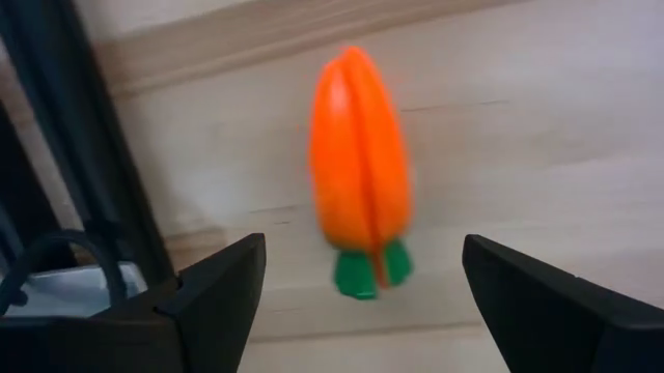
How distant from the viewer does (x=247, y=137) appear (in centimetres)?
15.6

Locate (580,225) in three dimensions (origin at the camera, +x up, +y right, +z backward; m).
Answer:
(-0.017, 0.115, -0.156)

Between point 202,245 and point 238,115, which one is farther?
point 202,245

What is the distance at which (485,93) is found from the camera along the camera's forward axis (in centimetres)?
14.2

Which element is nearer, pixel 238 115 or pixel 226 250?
pixel 226 250

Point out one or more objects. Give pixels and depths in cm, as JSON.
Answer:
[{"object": "green stub", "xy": [355, 276], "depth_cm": 13.9}]

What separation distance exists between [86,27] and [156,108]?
0.144 ft

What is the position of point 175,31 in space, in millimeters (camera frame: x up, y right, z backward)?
(69, -69, -145)

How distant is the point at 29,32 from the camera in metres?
0.136

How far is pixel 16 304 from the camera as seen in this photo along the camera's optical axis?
0.537 feet

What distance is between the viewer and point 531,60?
0.450 feet

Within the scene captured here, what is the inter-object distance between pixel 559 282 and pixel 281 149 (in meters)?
0.118

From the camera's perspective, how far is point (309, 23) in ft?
0.459

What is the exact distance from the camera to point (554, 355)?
2.71 inches

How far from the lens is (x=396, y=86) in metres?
0.144

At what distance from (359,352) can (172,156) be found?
5.65 inches

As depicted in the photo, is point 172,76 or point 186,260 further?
point 186,260

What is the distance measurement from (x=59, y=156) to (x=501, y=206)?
0.204 m
